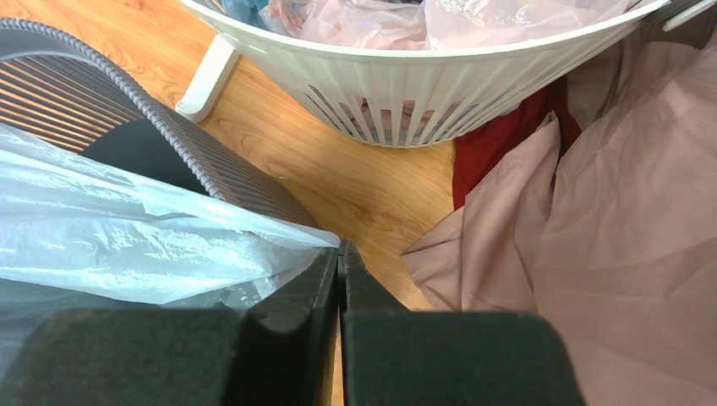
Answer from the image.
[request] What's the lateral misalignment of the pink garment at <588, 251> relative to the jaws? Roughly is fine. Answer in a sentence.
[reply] The side-to-side move that centers the gripper on the pink garment at <588, 251> is 17 cm right.
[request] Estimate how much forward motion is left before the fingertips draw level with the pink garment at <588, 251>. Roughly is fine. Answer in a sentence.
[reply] Looking down the gripper's axis, the fingertips are behind the pink garment at <588, 251> by 5 cm.
